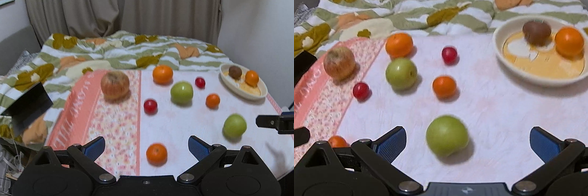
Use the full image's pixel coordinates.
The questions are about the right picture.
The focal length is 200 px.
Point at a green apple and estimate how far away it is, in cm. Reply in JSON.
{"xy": [447, 135], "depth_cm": 21.9}
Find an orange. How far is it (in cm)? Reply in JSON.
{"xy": [569, 42], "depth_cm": 32.0}
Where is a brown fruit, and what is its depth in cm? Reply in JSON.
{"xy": [536, 32], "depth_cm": 35.6}
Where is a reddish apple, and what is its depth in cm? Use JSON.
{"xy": [339, 63], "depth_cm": 33.3}
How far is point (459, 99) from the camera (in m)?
0.31
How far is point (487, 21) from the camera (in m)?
0.79
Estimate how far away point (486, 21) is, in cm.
78.6
